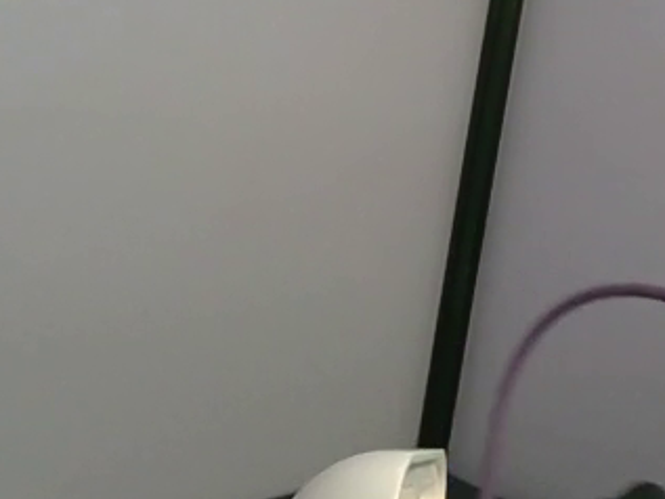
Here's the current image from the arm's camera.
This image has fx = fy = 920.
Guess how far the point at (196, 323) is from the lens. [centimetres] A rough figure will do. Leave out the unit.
86

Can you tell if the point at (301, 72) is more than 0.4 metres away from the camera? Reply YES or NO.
YES

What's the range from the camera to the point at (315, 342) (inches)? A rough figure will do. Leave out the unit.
38

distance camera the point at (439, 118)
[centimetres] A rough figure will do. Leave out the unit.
100

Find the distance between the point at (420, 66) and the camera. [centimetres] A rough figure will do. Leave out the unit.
97

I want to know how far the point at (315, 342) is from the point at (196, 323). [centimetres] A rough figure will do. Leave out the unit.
15

